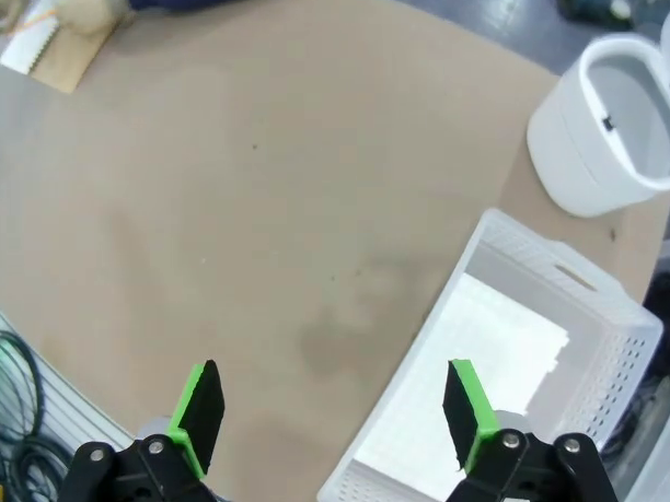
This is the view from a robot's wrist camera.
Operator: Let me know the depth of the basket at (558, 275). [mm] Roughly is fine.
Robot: 326 millimeters.
